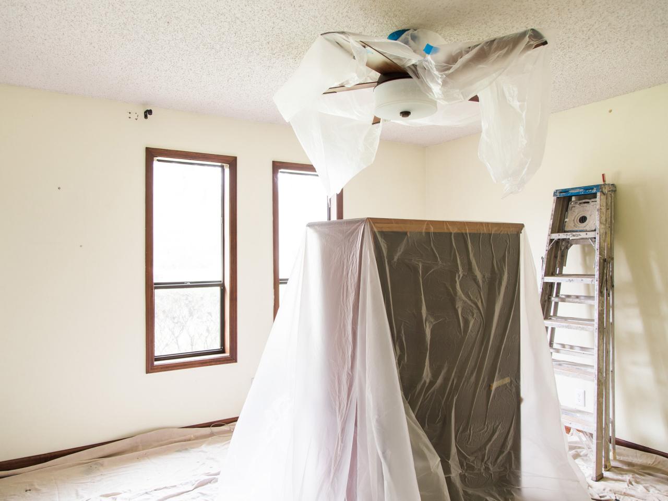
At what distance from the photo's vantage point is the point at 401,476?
4.31 ft

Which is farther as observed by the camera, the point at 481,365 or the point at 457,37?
the point at 457,37

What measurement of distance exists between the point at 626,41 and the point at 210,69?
6.84ft

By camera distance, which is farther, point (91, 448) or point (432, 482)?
point (91, 448)

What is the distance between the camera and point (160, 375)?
2938mm

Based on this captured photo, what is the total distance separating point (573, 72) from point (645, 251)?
3.87 ft

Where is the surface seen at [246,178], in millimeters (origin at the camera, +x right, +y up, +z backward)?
(-664, 546, -3260)

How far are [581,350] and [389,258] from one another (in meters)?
2.02

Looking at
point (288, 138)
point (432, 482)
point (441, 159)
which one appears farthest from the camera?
point (441, 159)

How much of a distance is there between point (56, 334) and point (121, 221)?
2.62 feet

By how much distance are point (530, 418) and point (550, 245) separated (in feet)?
5.04

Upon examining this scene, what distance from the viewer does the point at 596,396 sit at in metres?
2.40

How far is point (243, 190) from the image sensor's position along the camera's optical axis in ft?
10.7

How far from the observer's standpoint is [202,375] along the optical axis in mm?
3080

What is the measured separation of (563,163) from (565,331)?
3.91ft

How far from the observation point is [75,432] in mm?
2674

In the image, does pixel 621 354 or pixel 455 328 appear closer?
pixel 455 328

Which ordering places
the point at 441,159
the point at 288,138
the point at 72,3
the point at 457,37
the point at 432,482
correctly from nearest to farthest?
the point at 432,482
the point at 72,3
the point at 457,37
the point at 288,138
the point at 441,159

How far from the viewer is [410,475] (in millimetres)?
1320

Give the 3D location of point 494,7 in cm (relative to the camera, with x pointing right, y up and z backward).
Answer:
(66, 100, -178)

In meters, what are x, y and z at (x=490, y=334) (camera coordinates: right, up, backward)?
(0.60, -0.32, -1.66)

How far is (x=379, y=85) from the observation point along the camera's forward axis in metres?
1.84

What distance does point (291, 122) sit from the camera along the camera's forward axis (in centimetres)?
181
